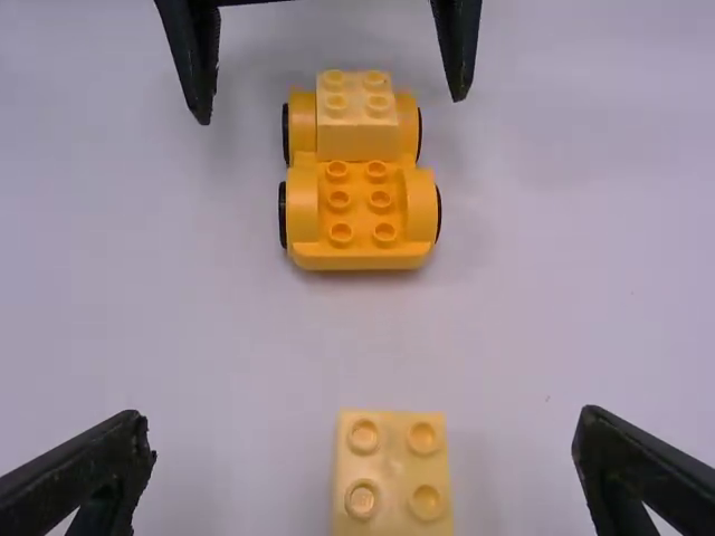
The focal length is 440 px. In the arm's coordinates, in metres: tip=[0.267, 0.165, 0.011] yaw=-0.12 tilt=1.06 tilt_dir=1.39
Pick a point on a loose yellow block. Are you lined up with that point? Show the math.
Loose yellow block: at (391, 476)
Where the gripper would land if lowered vertically: (352, 462)
Gap right in the image ≈ 0.011 m
Gap up in the image ≈ -0.004 m
Image right, in the arm's axes = (cos(yaw), sin(yaw)) = (cos(-0.12), sin(-0.12)) = (0.993, -0.120)
Image up, in the arm's axes = (-sin(yaw), cos(yaw)) = (0.120, 0.993)
Move = gap right * image right + gap up * image up = 0.011 * (0.993, -0.120) + (-0.004) * (0.120, 0.993) = (0.010, -0.005) m
Goal = tip + move = (0.267, 0.165) + (0.010, -0.005) = (0.277, 0.160) m
Length of the move = sqrt(0.010^2 + (-0.005)^2) = 0.011 m
Lined up (within 0.02 m)? 0.011 < 0.02, so yes
